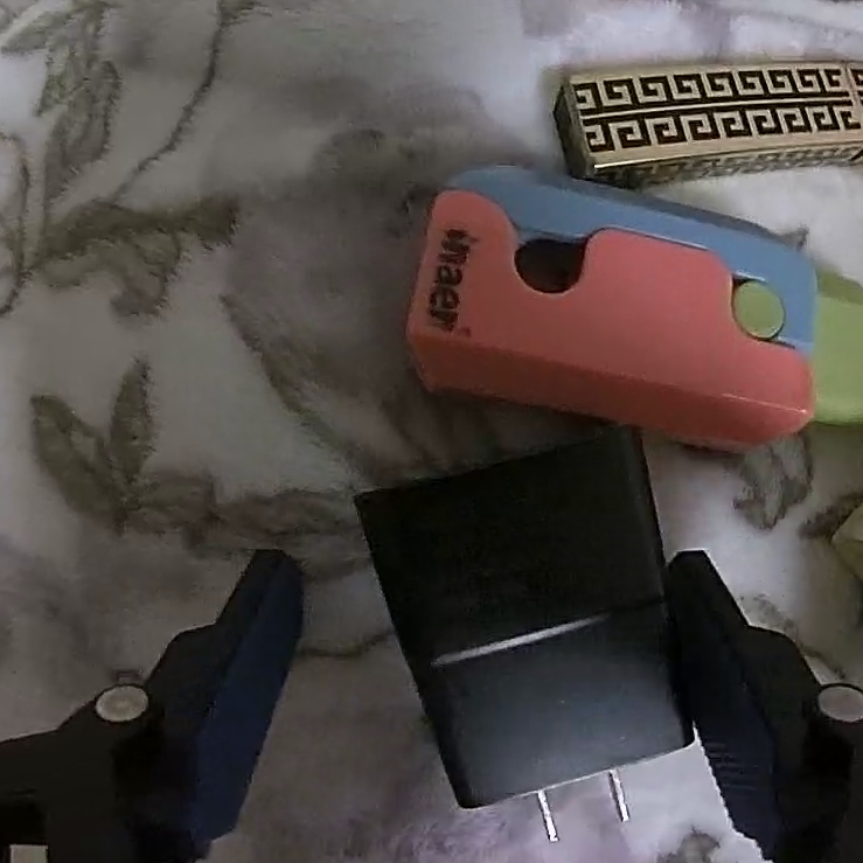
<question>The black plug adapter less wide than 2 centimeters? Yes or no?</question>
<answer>No.</answer>
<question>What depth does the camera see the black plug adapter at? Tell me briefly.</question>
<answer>Looks like 9.5 centimeters.</answer>
